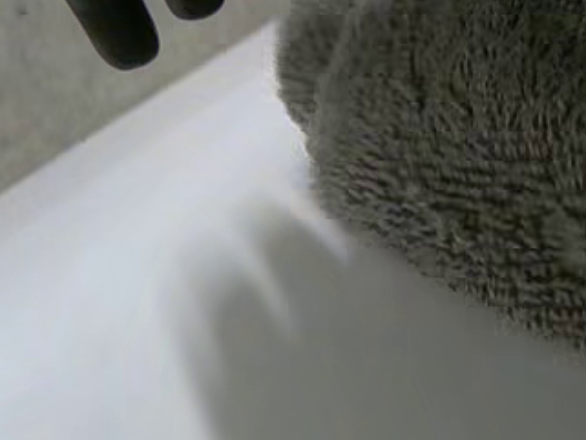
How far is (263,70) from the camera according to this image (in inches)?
17.71

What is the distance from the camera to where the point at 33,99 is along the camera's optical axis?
0.567 m

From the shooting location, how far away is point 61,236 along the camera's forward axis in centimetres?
37.3

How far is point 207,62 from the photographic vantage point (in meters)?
0.588

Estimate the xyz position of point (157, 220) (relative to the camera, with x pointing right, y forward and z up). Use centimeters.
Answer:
(-5.6, 31.5, 0.0)

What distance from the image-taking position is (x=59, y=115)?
0.574 meters

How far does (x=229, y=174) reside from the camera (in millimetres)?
316

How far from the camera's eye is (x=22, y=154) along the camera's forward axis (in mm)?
575

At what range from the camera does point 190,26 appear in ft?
1.910

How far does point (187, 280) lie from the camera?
0.837 feet
